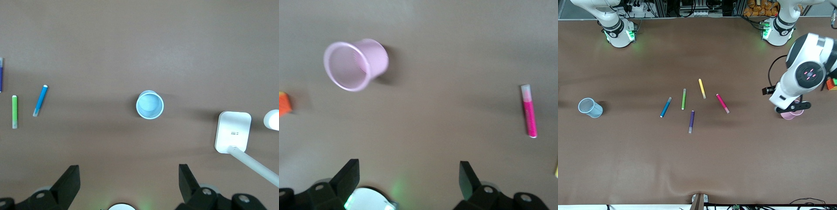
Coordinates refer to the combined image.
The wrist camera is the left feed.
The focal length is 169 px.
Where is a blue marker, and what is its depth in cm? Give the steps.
Location: (39, 100)
Endpoints: (34, 116), (46, 84)
Apparent size = sqrt((46 - 34)^2 + (116 - 84)^2) = 34 px
Real size ≈ 13.7 cm
Depth = focal length * real size / apparent size = 169 * 13.7 / 34 = 68.1 cm
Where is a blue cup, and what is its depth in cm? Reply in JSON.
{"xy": [150, 105], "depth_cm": 64.5}
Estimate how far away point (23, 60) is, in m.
0.631
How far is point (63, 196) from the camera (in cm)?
11.8
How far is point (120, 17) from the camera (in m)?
0.602
